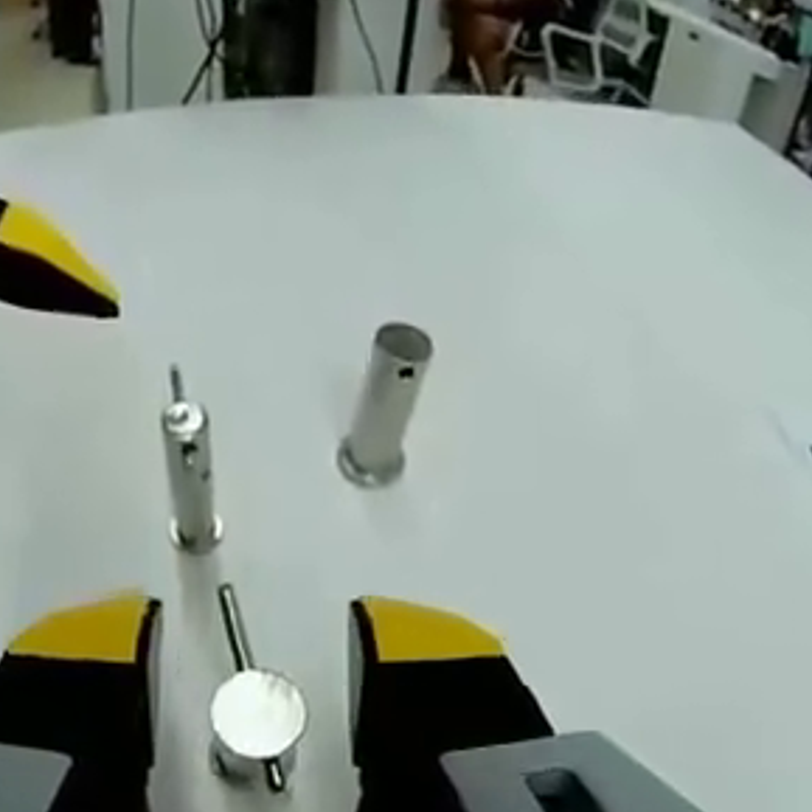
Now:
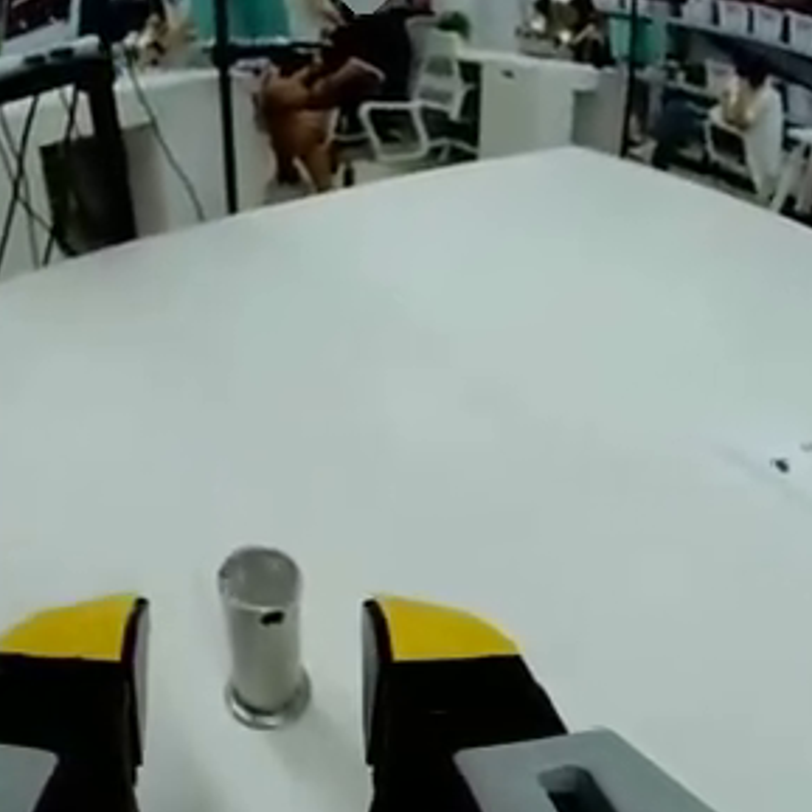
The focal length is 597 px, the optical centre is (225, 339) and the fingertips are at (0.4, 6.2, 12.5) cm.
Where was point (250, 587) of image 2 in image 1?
[395, 345]
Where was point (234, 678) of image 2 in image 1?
[351, 434]
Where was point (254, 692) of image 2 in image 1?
[364, 452]
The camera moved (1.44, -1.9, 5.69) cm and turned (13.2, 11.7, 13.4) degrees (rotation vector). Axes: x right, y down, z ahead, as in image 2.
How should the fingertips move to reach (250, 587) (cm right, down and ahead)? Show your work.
Same point in image 1: (395, 345)
Lens distortion: too large to triangulate
Depth by eye: about 12.5 cm
Right of the camera: about 0.6 cm
Down from the camera: about 5.5 cm
From the fingertips = (right, down, depth) - fingertips = (0.6, 5.5, 12.5) - (0.4, 6.2, 12.5) = (0.2, -0.7, 0.0) cm
Between the fingers? yes
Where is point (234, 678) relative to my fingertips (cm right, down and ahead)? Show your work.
Same point in image 1: (351, 434)
Lens distortion: too large to triangulate
Depth by eye: about 14.4 cm
Right of the camera: about 0.2 cm
Down from the camera: about 9.2 cm
From the fingertips = (right, down, depth) - fingertips = (0.2, 9.2, 14.4) - (0.4, 6.2, 12.5) = (-0.2, 3.0, 1.9) cm
Between the fingers? no
